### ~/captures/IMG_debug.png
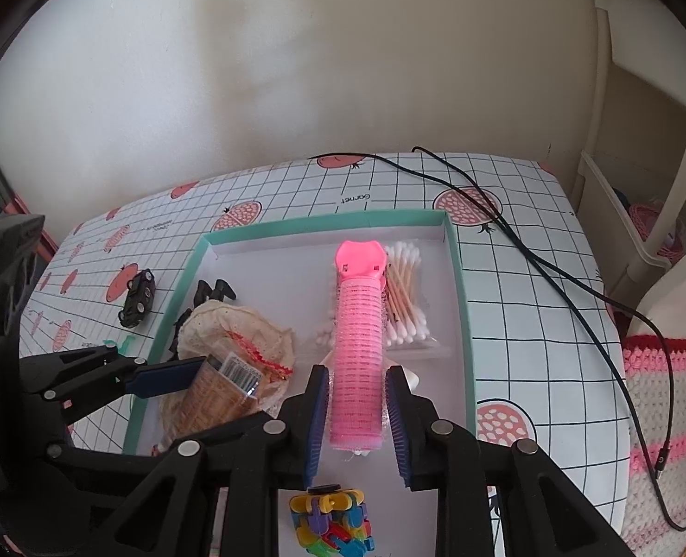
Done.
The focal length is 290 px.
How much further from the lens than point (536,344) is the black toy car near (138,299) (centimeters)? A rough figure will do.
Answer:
Approximately 8 cm.
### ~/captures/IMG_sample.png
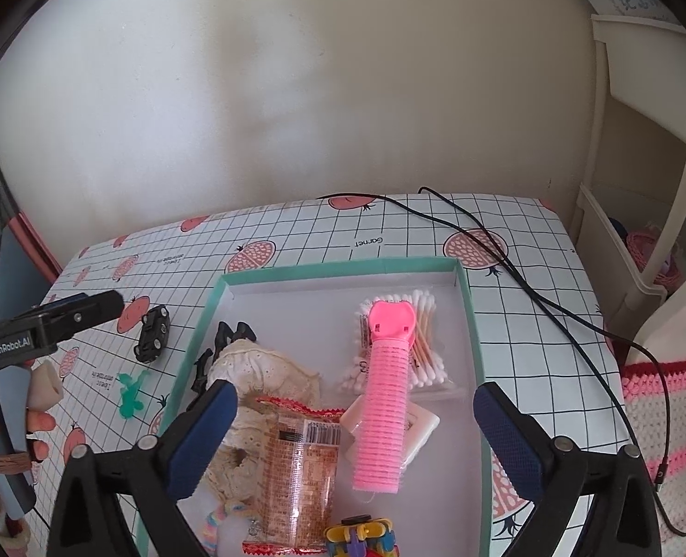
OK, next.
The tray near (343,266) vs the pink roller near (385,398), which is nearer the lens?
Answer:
The pink roller.
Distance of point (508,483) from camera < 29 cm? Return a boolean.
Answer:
True
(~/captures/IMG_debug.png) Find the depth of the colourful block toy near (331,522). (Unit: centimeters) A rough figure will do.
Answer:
Approximately 9 cm.
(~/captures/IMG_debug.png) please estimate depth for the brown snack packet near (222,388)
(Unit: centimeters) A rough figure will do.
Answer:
Approximately 13 cm.
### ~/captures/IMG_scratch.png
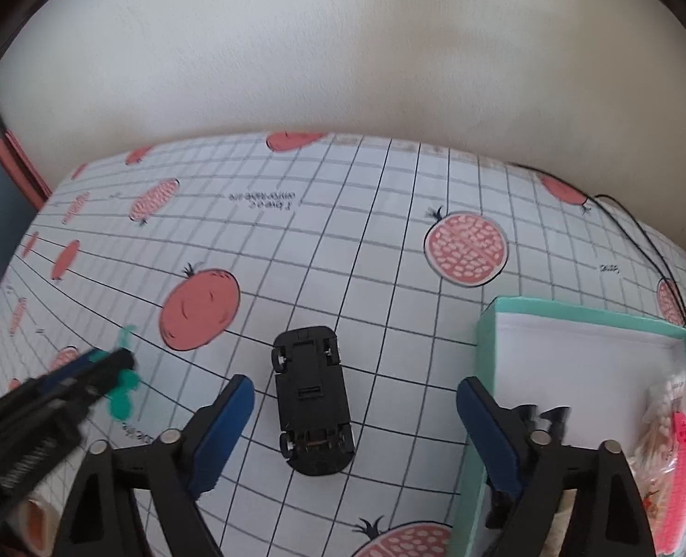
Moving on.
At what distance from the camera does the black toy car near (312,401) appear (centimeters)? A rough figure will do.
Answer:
Approximately 12 cm.
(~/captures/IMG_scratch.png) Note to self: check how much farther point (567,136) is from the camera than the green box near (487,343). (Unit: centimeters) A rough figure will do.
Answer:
Approximately 9 cm.
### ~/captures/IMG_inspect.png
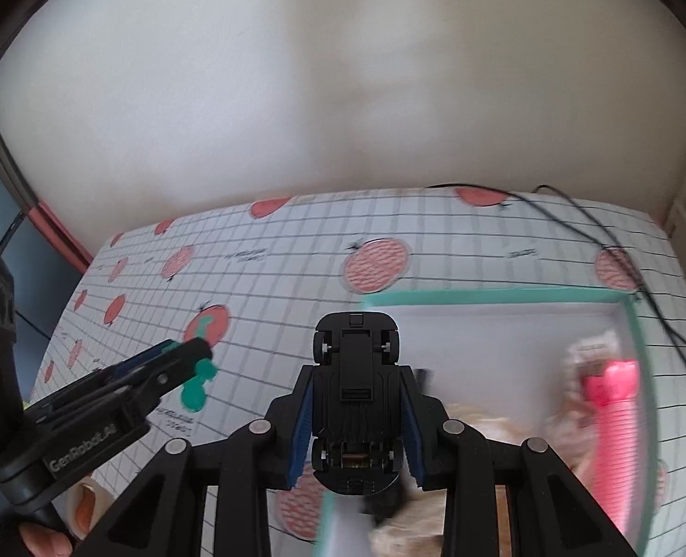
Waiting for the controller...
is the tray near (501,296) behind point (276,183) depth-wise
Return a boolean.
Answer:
False
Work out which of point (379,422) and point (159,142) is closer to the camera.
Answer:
Point (379,422).
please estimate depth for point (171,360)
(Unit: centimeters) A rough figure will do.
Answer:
Approximately 12 cm.
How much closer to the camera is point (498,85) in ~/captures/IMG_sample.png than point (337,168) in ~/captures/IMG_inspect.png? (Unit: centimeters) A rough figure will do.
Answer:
15 cm.
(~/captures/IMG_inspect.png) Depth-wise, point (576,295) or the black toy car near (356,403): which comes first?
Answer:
The black toy car near (356,403).
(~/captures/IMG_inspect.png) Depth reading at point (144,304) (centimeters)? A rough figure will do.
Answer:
Approximately 36 cm.
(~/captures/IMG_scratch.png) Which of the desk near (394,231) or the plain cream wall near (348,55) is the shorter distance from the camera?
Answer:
The desk.
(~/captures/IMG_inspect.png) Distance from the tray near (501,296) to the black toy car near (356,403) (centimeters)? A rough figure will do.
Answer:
Approximately 14 cm.
